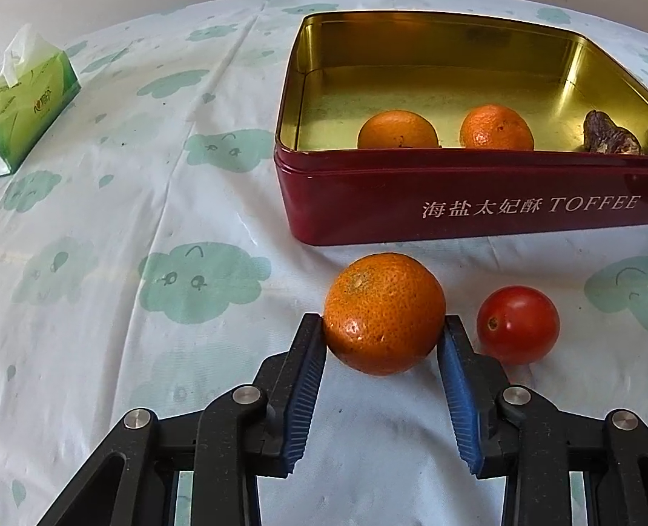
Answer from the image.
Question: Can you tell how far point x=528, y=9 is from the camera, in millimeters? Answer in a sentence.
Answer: In camera coordinates, point x=528, y=9 has a depth of 374mm.

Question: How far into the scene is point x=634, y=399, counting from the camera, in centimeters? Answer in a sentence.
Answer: Point x=634, y=399 is at a depth of 10.8cm.

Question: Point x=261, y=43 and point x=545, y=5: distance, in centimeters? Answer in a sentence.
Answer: A string stretched from point x=261, y=43 to point x=545, y=5 would measure 42.9cm.

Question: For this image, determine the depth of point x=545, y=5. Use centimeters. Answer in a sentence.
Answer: The estimated depth of point x=545, y=5 from the camera is 38.3cm.

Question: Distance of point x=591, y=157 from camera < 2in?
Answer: no

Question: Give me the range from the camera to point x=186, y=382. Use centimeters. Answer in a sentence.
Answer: Point x=186, y=382 sits 13.8cm from the camera.

